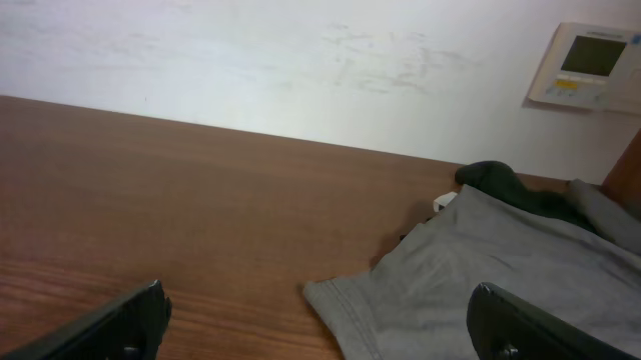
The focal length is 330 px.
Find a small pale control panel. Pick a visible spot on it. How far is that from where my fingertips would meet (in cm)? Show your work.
Where the fingertips would meet: pixel (316, 298), depth ≈ 9.5 cm
Small pale control panel: pixel (586, 65), depth ≈ 53.1 cm
Forward = object depth - fingertip depth = 53.1 - 9.5 = 43.6 cm
Right of the fingertips ≈ 44.4 cm
Down from the fingertips ≈ -22.2 cm
Distance = √(forward² + right² + down²) = √(43.6² + 44.4² + (-22.2)²) = 66.1 cm
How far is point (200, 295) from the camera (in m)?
0.29
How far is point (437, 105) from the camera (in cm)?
59.2
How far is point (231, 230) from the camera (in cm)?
37.6
